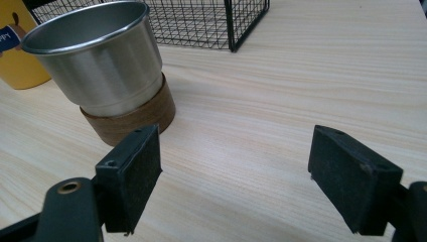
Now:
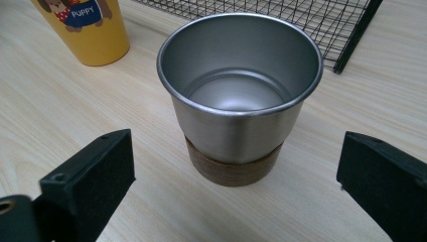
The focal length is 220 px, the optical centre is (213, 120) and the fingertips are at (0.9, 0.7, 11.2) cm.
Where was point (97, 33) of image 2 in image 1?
[19, 57]
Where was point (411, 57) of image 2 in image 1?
[293, 31]
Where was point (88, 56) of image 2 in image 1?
[15, 80]
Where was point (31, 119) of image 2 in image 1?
out of view
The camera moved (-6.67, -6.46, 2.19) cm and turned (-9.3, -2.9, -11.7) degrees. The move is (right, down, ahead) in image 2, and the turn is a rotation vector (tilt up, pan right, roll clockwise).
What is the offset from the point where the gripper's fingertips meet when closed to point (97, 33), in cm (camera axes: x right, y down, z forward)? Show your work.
In image 1: (19, 57)
Lens distortion: small
With the camera's turn undone = (19, 57) rotated by (9.3, 2.9, 11.7) degrees = (45, -19)
Shift in x = 45 - 97 = -52 px
Pixels from centre = 45 - 213 = -168 px
Depth = (focal length * move right - pixels from centre * move ahead) / shift = (220 * (-6.67) - (-168) * 2.19) / (-52) = (-1467.4 - (-367.92)) / (-52) = -1099.48 / (-52) = 21.1 cm
Right of the camera: about -11.2 cm
Down from the camera: about -8.5 cm
From the fingertips = (right, down, depth) - fingertips = (-11.2, -8.5, 21.1) - (0.9, 0.7, 11.2) = (-12.1, -9.2, 9.9) cm
Would closing now pinch that exact spot? no
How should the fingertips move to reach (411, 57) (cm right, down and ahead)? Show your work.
In image 1: (293, 31)
Lens distortion: small
With the camera's turn undone = (293, 31) rotated by (9.3, 2.9, 11.7) degrees = (335, 6)
Shift in x = 335 - 411 = -76 px
Pixels from centre = 335 - 213 = 122 px
Depth = (focal length * move right - pixels from centre * move ahead) / shift = (220 * (-6.67) - 122 * 2.19) / (-76) = (-1467.4 - 267.18) / (-76) = -1734.58 / (-76) = 22.8 cm
Right of the camera: about 20.8 cm
Down from the camera: about -6.6 cm
From the fingertips = (right, down, depth) - fingertips = (20.8, -6.6, 22.8) - (0.9, 0.7, 11.2) = (19.9, -7.3, 11.6) cm
Would closing now pinch that exact spot? no
